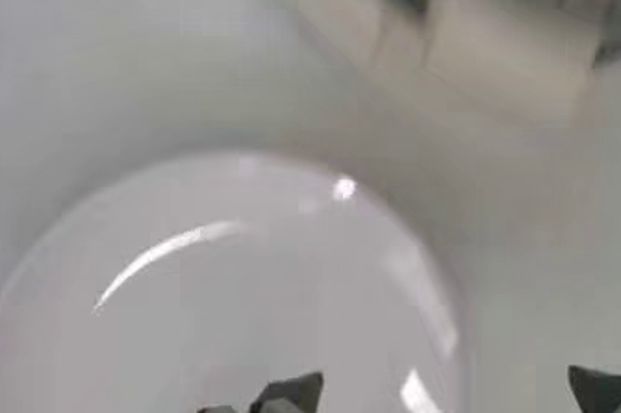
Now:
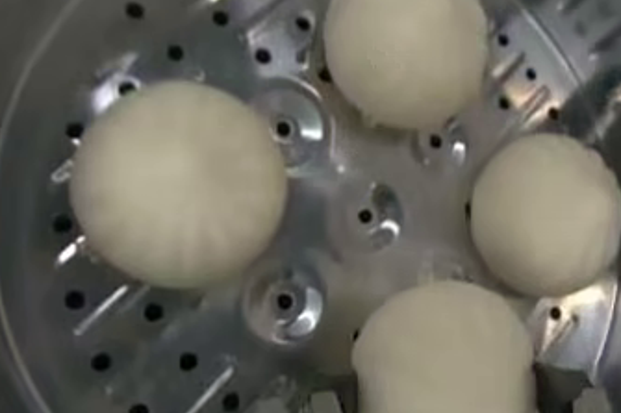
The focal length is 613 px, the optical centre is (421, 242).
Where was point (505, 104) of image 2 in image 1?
out of view
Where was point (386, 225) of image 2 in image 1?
out of view
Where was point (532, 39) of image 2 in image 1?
out of view
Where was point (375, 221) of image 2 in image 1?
out of view
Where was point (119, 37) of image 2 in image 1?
out of view
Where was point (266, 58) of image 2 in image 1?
out of view
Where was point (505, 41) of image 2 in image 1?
out of view
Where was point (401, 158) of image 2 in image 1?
out of view
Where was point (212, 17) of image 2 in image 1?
out of view
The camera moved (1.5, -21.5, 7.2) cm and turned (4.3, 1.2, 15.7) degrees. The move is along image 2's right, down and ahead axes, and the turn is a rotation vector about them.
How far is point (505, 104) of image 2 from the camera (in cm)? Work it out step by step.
In image 1: out of view, so can't triangulate
Depth by eye ≈ 31.0 cm
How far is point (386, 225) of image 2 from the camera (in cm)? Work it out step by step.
In image 1: out of view, so can't triangulate
Depth by eye ≈ 27.5 cm
